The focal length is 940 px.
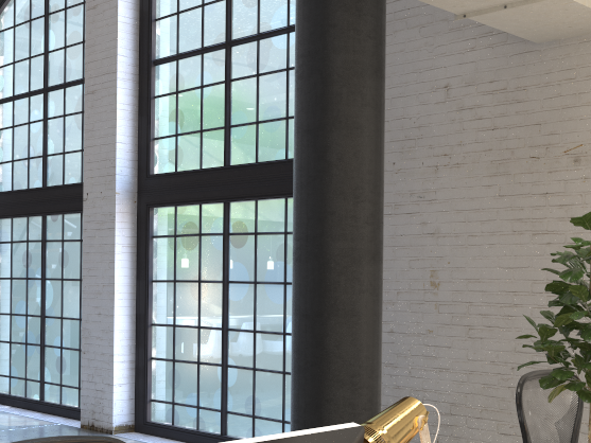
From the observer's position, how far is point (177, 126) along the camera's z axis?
8917 millimetres

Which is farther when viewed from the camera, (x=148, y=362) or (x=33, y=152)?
(x=33, y=152)

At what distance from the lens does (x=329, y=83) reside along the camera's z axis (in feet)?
17.5

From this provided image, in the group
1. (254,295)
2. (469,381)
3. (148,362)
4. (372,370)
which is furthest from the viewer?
(148,362)

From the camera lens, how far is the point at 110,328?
8.97 metres

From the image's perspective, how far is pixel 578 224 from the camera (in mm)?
3278

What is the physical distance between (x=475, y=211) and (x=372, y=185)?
1.18 m

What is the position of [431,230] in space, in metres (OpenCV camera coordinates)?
(0.93, 0.06, 6.49)

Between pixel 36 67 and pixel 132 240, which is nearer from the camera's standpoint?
pixel 132 240

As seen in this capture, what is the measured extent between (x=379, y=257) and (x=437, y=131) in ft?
4.78

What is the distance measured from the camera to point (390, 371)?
665 cm

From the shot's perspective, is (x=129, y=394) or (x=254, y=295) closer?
(x=254, y=295)

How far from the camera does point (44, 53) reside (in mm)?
10547

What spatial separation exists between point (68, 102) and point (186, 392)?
3.60 meters

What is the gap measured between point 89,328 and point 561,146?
17.0 ft

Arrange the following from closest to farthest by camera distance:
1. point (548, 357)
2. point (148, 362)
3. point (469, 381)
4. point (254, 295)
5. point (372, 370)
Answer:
1. point (548, 357)
2. point (372, 370)
3. point (469, 381)
4. point (254, 295)
5. point (148, 362)

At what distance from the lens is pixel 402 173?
668 centimetres

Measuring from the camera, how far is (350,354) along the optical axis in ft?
17.2

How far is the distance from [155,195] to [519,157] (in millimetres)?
4034

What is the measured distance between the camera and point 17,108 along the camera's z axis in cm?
1096

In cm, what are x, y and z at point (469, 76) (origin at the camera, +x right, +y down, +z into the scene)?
(115, -95, 635)

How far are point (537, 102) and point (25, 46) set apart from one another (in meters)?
6.84

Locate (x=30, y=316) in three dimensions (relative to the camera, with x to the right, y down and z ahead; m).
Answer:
(-3.03, 1.08, 10.56)
